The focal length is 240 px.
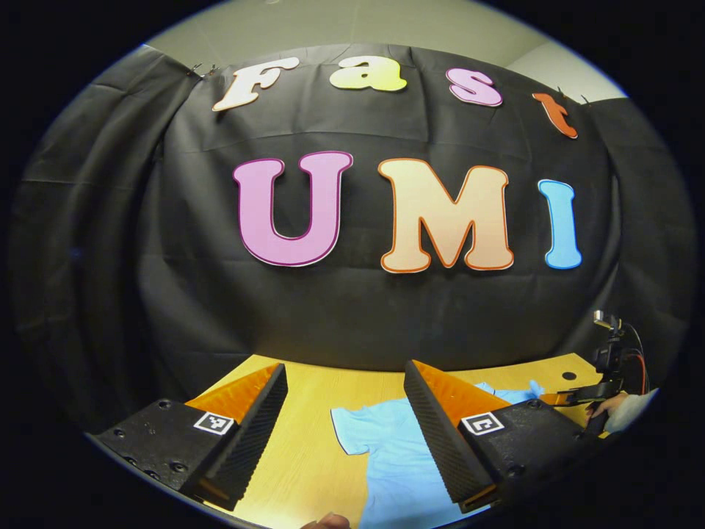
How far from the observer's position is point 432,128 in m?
0.509

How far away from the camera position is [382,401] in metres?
0.421

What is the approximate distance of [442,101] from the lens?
19.92 inches

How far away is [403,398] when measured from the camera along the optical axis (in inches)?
16.55

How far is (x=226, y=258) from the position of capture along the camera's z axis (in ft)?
1.817

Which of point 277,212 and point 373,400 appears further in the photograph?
point 277,212

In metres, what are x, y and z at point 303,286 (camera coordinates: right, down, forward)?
(-0.114, 0.059, 0.538)

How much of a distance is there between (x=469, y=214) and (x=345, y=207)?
288 millimetres

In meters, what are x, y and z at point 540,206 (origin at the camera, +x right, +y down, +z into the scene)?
(0.506, -0.181, 0.461)

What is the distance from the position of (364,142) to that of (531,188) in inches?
18.48

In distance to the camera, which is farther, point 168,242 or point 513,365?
point 168,242

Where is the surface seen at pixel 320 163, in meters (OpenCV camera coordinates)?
(-0.073, -0.267, 0.496)

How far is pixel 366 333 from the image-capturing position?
53.7cm

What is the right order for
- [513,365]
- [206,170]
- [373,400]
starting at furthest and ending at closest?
[206,170] → [513,365] → [373,400]

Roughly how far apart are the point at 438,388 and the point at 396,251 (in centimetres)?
41.5

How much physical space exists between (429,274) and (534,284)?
0.985 ft

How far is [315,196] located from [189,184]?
431mm

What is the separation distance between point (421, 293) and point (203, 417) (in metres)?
0.496

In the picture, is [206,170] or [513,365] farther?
[206,170]

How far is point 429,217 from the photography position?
19.40 inches

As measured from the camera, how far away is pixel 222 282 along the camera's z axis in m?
0.563

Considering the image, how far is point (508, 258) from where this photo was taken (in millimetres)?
474

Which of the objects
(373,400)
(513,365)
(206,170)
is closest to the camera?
(373,400)
